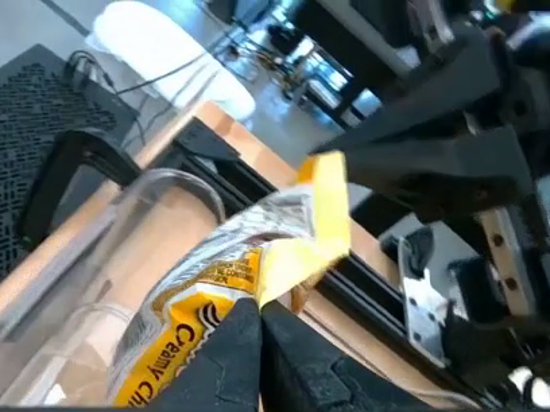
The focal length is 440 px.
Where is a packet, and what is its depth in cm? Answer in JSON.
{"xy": [263, 257], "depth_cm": 11.8}
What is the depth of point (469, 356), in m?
0.441
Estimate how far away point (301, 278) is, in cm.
12.0
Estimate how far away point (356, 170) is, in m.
0.174
